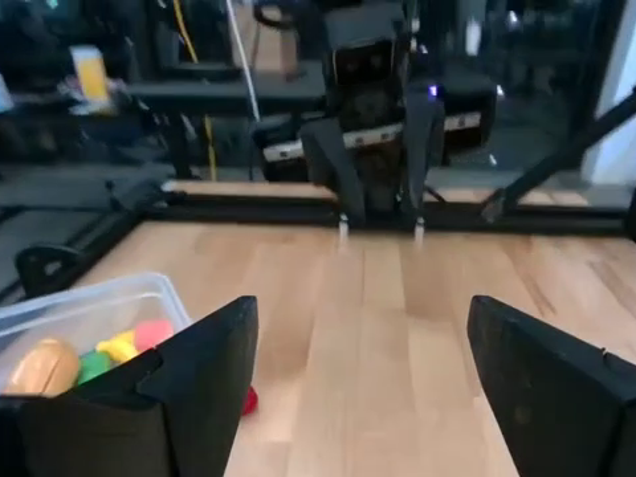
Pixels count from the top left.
From the viewpoint of this photo, the spot at column 498, row 203 is 59cm away.
Looking through the camera, the spot at column 314, row 210 is about 66cm away.
In this image, the depth of the spot at column 326, row 428 is roughly 32cm.
